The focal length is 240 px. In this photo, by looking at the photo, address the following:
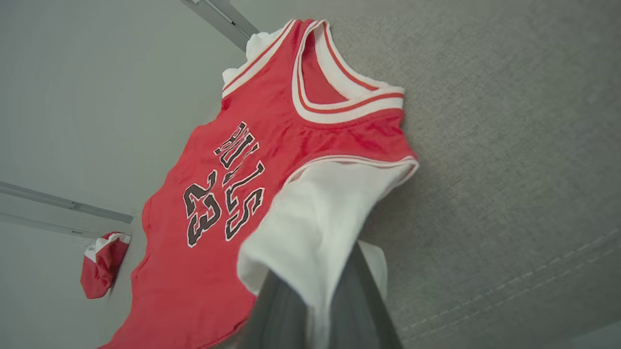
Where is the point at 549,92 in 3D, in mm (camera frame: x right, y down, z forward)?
(121, -41, 115)

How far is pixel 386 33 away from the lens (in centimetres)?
19.9

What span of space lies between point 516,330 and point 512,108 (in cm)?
11.1

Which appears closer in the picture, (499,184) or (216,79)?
(499,184)

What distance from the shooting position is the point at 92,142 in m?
0.711

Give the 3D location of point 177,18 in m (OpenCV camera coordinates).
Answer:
(-0.314, -0.370, 0.555)

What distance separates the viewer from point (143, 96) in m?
0.660

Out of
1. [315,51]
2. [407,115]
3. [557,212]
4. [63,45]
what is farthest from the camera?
[63,45]

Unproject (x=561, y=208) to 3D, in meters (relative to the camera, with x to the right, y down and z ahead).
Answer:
(0.115, 0.016, 0.104)

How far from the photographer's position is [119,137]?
726 mm

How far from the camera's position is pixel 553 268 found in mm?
106

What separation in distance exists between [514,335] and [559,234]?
5.2 centimetres

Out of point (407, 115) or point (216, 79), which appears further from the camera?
point (216, 79)

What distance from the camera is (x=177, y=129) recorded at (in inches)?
30.20

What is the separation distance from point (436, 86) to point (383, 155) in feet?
0.188

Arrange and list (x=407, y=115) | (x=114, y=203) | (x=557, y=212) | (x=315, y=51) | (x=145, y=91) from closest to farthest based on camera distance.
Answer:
(x=557, y=212) < (x=407, y=115) < (x=315, y=51) < (x=145, y=91) < (x=114, y=203)

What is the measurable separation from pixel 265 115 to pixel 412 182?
0.155 metres

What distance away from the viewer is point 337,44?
0.776 feet

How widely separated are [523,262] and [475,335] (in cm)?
4.5

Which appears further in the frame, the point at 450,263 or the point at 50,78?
the point at 50,78

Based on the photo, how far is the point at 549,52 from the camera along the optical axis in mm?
119

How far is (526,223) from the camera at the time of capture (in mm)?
110

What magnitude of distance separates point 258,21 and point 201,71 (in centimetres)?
20.7
